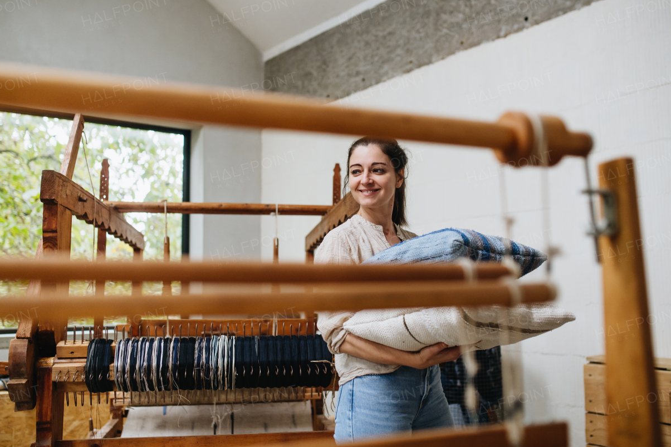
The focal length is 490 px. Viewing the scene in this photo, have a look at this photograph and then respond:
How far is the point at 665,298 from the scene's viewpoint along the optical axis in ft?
7.05

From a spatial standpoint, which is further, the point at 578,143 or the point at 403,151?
the point at 403,151

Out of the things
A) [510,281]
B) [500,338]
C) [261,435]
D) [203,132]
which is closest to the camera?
[510,281]

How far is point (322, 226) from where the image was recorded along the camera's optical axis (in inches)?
83.0

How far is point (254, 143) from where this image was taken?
466 centimetres

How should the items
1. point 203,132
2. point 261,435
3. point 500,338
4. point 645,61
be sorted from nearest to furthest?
point 500,338 → point 261,435 → point 645,61 → point 203,132

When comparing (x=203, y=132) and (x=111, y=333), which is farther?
(x=203, y=132)

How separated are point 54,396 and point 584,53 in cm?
273

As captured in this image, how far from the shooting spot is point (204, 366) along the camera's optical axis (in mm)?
1680

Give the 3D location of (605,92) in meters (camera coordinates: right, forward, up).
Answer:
(1.30, 2.39, 0.64)

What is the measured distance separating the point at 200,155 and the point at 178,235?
74 cm

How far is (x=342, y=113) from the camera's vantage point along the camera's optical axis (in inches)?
18.0

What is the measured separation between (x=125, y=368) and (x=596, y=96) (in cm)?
239

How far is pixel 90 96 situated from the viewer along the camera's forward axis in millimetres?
403

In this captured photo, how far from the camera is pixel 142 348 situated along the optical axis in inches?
65.3

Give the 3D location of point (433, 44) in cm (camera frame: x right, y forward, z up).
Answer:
(65, 328, 119)

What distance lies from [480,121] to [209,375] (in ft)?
4.76

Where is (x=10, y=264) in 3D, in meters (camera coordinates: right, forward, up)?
(-0.28, 0.43, -0.04)

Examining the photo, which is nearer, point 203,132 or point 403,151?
point 403,151

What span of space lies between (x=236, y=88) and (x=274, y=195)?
3.39ft

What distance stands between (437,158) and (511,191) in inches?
23.1

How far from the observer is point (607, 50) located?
7.85ft

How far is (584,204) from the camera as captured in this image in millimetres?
2417
